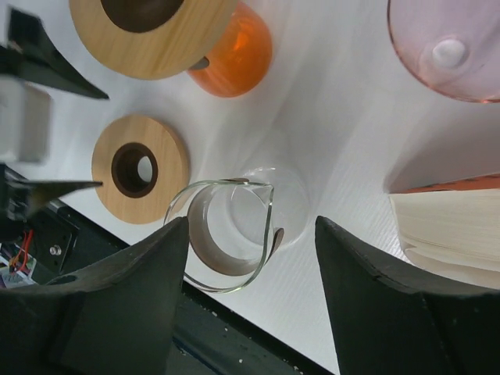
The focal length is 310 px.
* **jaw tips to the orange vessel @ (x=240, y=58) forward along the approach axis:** 17.5 centimetres.
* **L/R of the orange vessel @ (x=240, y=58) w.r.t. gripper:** Left.
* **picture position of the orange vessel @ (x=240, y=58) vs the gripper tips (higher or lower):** Higher.
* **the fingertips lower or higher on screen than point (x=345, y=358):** Higher.
